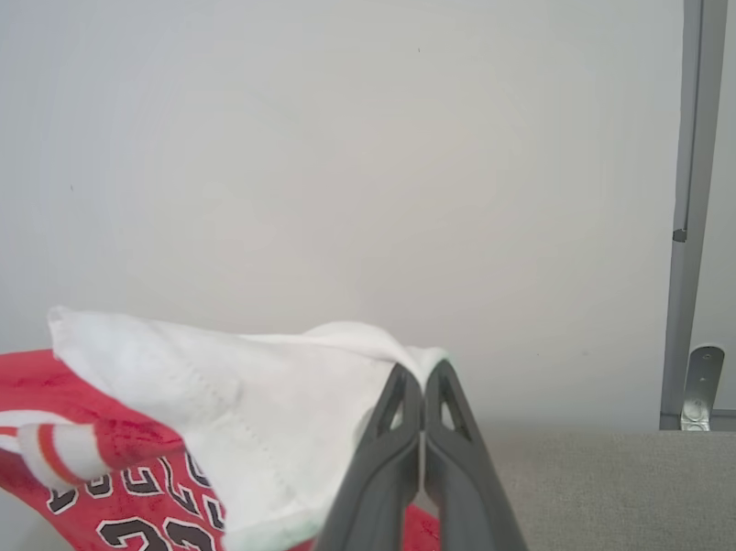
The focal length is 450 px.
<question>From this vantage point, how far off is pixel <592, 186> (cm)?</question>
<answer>Roughly 45.5 centimetres.</answer>
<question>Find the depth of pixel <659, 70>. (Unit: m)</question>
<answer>About 0.383 metres from the camera.</answer>
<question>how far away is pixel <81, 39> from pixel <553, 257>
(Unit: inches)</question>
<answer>It comes to 21.8 inches.</answer>
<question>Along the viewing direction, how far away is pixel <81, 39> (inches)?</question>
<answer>About 19.3 inches from the camera.</answer>
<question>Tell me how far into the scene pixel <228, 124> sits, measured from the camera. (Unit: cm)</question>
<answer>The depth is 51.4 centimetres.</answer>
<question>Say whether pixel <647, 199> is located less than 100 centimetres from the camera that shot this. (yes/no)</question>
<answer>yes</answer>
